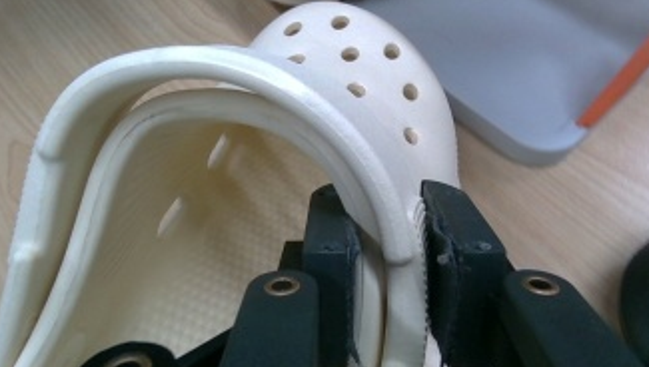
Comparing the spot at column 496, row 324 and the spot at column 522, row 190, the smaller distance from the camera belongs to the spot at column 496, row 324.
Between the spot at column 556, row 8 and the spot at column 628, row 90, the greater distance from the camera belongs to the spot at column 556, row 8.
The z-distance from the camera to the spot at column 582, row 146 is 0.21 m.
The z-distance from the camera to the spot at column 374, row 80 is 0.17 m.
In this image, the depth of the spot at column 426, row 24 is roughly 0.25 m.
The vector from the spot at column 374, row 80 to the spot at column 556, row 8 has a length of 0.16 m.
